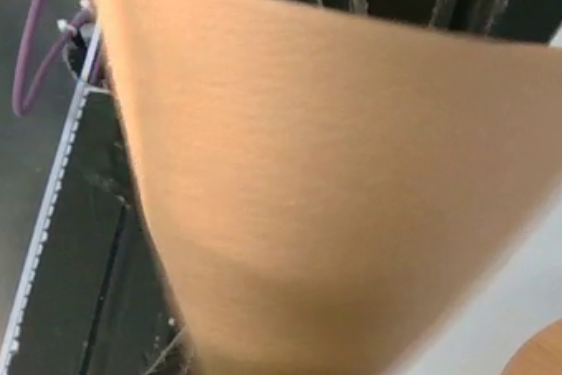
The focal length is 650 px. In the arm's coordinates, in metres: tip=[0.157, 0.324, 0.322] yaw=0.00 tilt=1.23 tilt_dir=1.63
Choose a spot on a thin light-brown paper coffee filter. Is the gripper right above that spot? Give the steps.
Thin light-brown paper coffee filter: at (338, 166)
Going straight down, the gripper lands at: (235, 334)
Error right in the image: about 0.024 m
Error up in the image: about 0.003 m
Image right, in the arm's axes = (cos(yaw), sin(yaw)) = (cos(0.00), sin(0.00)) = (1.000, 0.000)
Image up, in the arm's axes = (-sin(yaw), cos(yaw)) = (0.000, 1.000)
Move = error right * image right + error up * image up = 0.024 * (1.000, 0.000) + 0.003 * (0.000, 1.000) = (0.024, 0.003) m
Target = tip + move = (0.157, 0.324) + (0.024, 0.003) = (0.181, 0.327) m
Length of the move = sqrt(0.024^2 + 0.003^2) = 0.024 m
Lined up (within 0.02 m)? 0.024 >= 0.02, so no
